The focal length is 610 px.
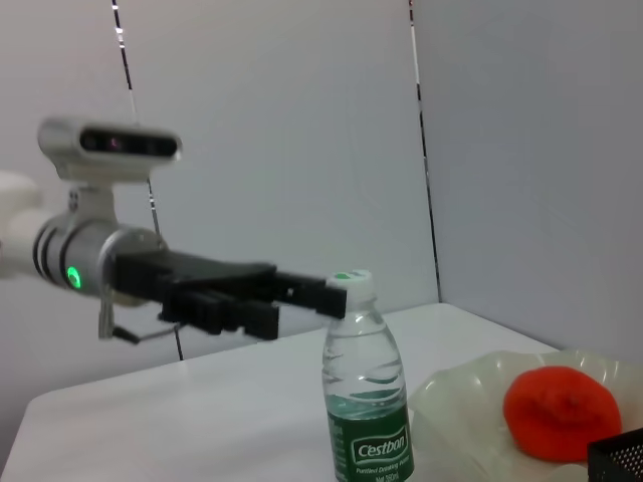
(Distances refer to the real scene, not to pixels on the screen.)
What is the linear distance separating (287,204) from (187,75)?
0.723 ft

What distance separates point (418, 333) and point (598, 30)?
436 millimetres

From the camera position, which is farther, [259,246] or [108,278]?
[259,246]

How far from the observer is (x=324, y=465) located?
53.1 centimetres

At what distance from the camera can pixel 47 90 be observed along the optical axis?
0.764m

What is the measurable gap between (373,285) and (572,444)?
0.199 metres

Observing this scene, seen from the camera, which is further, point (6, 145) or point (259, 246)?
point (259, 246)

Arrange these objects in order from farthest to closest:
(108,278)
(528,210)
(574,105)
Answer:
(528,210) > (574,105) > (108,278)

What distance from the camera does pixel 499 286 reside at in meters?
0.816

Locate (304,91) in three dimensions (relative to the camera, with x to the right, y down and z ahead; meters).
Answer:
(-0.033, -0.212, 0.858)

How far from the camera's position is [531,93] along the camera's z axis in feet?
2.242

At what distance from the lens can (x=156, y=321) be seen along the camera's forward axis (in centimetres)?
85.0

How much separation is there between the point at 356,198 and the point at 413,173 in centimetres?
9.9

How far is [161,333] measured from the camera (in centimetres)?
85.2

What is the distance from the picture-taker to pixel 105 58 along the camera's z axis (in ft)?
2.552

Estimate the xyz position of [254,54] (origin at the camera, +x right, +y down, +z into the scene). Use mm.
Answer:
(-100, -255, 830)

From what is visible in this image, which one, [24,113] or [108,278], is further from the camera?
[24,113]

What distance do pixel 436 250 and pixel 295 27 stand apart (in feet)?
1.291

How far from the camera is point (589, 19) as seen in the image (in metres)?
0.586

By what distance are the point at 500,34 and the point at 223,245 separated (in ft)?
1.485

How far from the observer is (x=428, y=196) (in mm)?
941

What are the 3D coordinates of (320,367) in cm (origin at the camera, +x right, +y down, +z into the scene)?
(-0.9, 15.6, 76.1)

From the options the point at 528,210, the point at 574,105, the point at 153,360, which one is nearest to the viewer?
the point at 574,105
